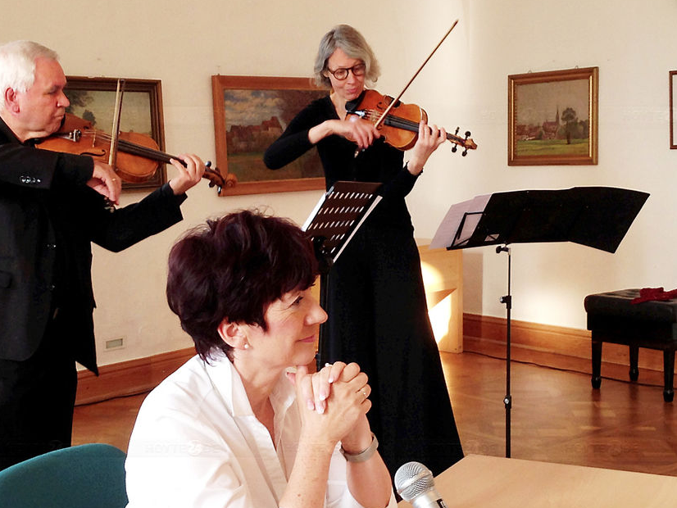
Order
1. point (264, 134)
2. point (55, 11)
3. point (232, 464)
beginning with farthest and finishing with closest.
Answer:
point (264, 134) > point (55, 11) > point (232, 464)

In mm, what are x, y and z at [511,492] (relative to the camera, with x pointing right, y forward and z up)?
(299, 1594, -412)

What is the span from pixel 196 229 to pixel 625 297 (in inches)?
158

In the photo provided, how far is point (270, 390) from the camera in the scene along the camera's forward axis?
1.55 m

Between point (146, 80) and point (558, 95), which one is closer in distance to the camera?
point (146, 80)

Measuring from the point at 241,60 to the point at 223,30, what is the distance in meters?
0.19

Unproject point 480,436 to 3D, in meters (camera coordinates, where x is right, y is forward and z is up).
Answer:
(0.66, 4.26, -0.84)

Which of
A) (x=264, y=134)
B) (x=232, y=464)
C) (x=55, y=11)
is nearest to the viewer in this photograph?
(x=232, y=464)

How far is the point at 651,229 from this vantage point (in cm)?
543

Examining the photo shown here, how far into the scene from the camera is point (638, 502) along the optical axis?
154cm

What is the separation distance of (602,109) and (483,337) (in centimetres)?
167

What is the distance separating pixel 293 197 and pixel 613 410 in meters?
2.25

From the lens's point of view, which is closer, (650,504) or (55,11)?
(650,504)

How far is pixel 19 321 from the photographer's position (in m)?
2.35

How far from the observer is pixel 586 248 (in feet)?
18.7

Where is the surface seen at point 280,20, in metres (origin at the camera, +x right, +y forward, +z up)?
(-0.34, 5.43, 1.36)

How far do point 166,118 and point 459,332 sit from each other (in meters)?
2.38

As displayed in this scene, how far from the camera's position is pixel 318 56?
10.4 ft

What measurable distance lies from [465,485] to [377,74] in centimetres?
186

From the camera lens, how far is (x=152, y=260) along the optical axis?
5.02 m

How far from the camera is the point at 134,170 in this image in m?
2.97

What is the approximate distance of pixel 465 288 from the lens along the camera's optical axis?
639cm
